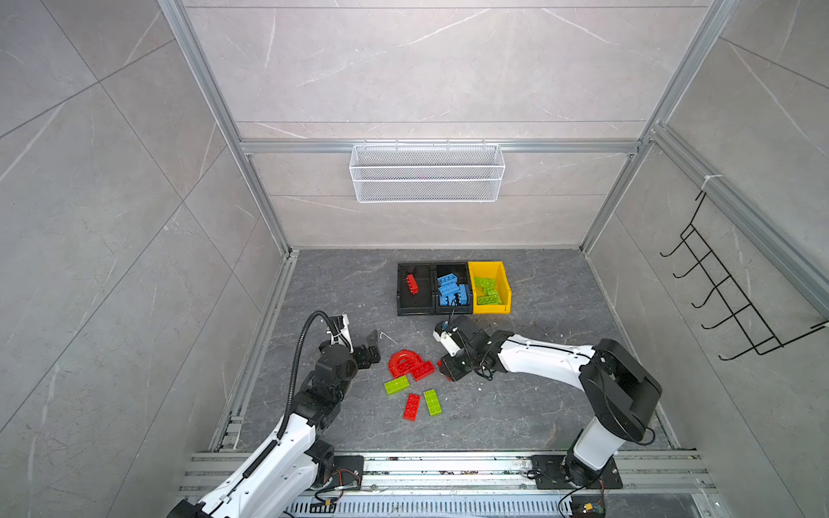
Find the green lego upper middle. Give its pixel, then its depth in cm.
(490, 297), 105.5 cm
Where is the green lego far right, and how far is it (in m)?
(485, 285), 1.094 m
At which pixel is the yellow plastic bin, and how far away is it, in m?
(491, 286), 1.106 m
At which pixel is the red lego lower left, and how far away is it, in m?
(412, 406), 0.835 m
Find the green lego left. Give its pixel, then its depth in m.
(398, 384), 0.874 m
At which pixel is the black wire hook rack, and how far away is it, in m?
(764, 340), 0.590 m
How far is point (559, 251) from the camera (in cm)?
123.3
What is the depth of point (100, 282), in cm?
55.1
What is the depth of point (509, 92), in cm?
83.5
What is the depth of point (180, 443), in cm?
74.8
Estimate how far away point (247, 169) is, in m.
0.972
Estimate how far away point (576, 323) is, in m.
1.021
